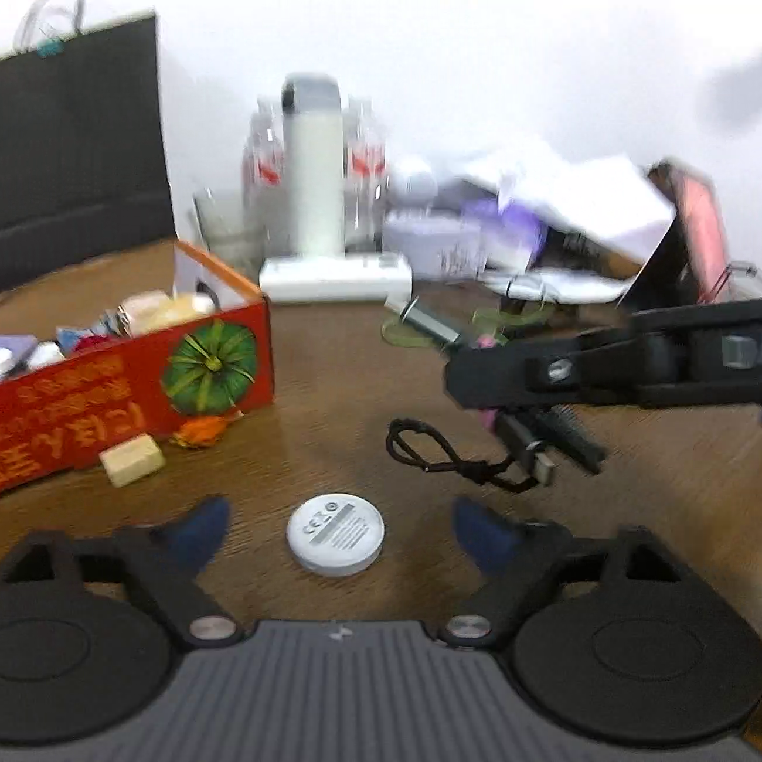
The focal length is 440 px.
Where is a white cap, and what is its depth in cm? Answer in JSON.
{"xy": [334, 533], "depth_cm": 17.2}
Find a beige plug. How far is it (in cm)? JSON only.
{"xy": [133, 459], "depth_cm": 21.0}
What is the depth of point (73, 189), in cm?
34.1
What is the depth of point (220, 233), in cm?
44.7
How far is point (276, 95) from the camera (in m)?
0.47
